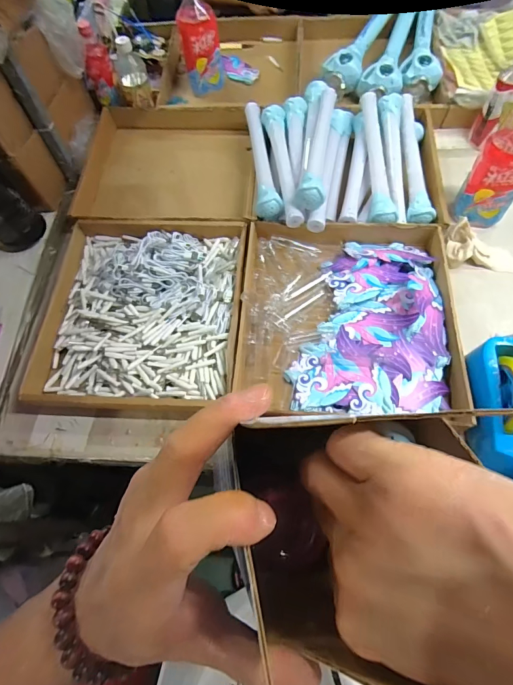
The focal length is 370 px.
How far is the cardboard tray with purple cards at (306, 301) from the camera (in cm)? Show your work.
Edges: (232, 384), (469, 384)
Actual span ≈ 42.4 cm
Apparent span = 469 − 232 = 237 px
Distance = focal length × actual span / apparent span = 370 × 42.4 / 237 = 66.2 cm
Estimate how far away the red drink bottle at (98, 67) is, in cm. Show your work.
Edges: (87, 20), (102, 106)
Actual span ≈ 20.1 cm
Apparent span = √((102 − 87)² + (106 − 20)²) = 87 px
Distance = focal length × actual span / apparent span = 370 × 20.1 / 87 = 85.5 cm
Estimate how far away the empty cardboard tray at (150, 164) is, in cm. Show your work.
Edges: (82, 171), (253, 171)
Actual span ≈ 39.6 cm
Apparent span = 253 − 82 = 171 px
Distance = focal length × actual span / apparent span = 370 × 39.6 / 171 = 85.7 cm
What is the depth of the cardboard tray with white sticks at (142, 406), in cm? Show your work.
Edges: (41, 323), (239, 323)
Actual span ≈ 36.6 cm
Apparent span = 239 − 41 = 198 px
Distance = focal length × actual span / apparent span = 370 × 36.6 / 198 = 68.4 cm
